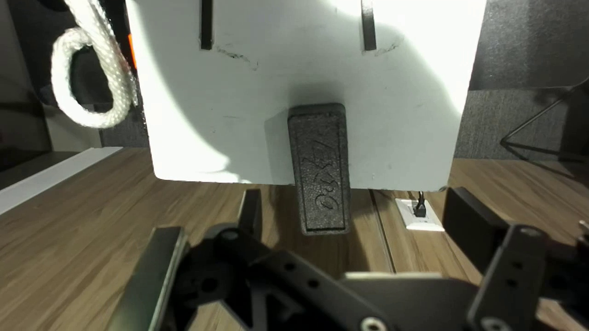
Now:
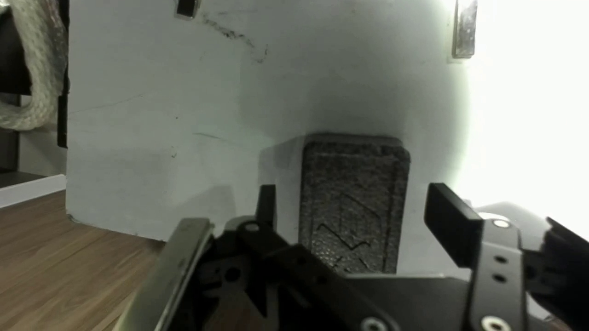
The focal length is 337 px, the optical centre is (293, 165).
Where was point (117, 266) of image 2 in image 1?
[167, 213]
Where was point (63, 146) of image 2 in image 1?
[145, 135]
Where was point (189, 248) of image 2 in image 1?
on the gripper
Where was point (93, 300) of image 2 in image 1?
hidden
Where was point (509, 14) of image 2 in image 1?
[392, 23]
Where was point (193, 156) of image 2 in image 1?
[226, 129]
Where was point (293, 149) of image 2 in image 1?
[282, 118]
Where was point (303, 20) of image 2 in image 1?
[276, 41]
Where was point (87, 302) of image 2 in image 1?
hidden
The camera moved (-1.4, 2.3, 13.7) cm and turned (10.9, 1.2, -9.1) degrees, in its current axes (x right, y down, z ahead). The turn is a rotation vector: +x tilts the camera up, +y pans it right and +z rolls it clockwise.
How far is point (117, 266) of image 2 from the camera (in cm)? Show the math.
Match in image 1: (167, 213)
Lens distortion: small
With the camera's turn undone = (167, 213) rotated by (-10.9, -1.2, 9.1) degrees = (142, 259)
Shift in x = 142 − 117 = 25 px
Pixels from centre = 142 − 293 = -151 px
Depth = (focal length × move right − pixels from centre × move ahead) ÷ shift = (337 × (-1.4) − (-151) × 13.7) ÷ 25 = (-471.8 − (-2068.7)) ÷ 25 = 1596.9 ÷ 25 = 63.9 cm
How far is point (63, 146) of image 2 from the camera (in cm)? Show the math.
Match in image 1: (145, 135)
Lens distortion: small
With the camera's turn undone = (145, 135) rotated by (-10.9, -1.2, 9.1) degrees = (139, 175)
Shift in x = 139 − 63 = 76 px
Pixels from centre = 139 − 293 = -154 px
Depth = (focal length × move right − pixels from centre × move ahead) ÷ shift = (337 × (-1.4) − (-154) × 13.7) ÷ 76 = (-471.8 − (-2109.8)) ÷ 76 = 1638 ÷ 76 = 21.6 cm
